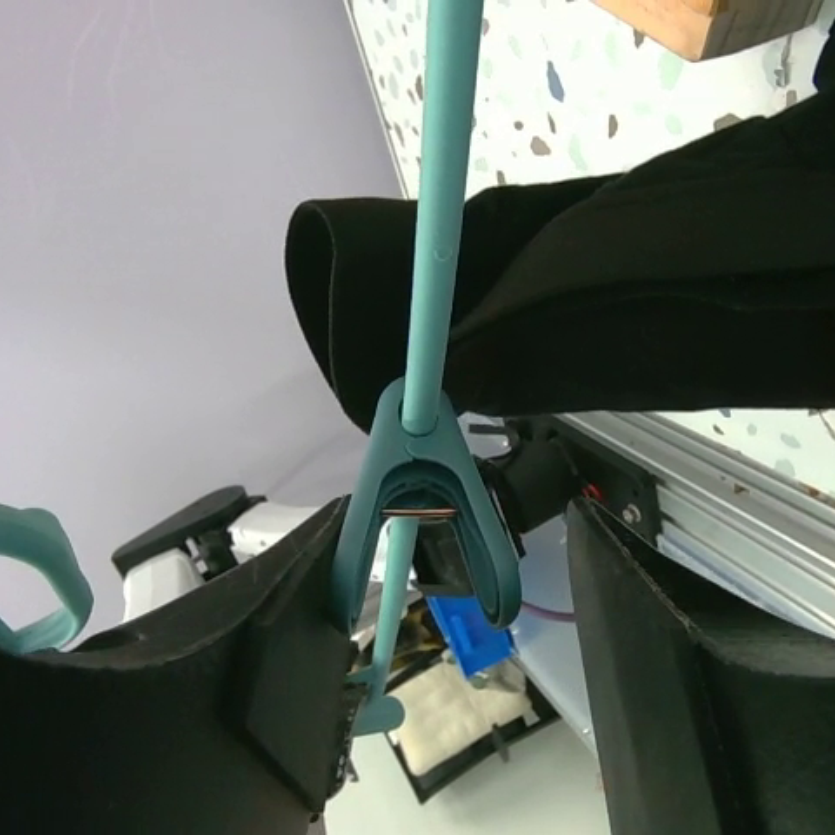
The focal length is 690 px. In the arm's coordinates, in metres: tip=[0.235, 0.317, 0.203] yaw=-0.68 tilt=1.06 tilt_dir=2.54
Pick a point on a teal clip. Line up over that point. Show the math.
Teal clip: at (418, 474)
Going straight down, the gripper lands at: (783, 350)
Error right in the image ≈ 0.004 m
Error up in the image ≈ 0.027 m (as if seen from straight overhead; perspective puts the point's pixel below the landing spot)
Image right, in the arm's axes = (cos(yaw), sin(yaw)) = (cos(-0.68), sin(-0.68)) = (0.778, -0.629)
Image up, in the arm's axes = (-sin(yaw), cos(yaw)) = (0.629, 0.778)
Move = error right × image right + error up × image up = 0.004 × (0.778, -0.629) + 0.027 × (0.629, 0.778) = (0.020, 0.018) m
New position = tip + move = (0.235, 0.317) + (0.020, 0.018) = (0.255, 0.335) m
Length of the move = √(0.020² + 0.018²) = 0.027 m
Lined up already (within 0.02 m)? 0.027 ≥ 0.02, so no
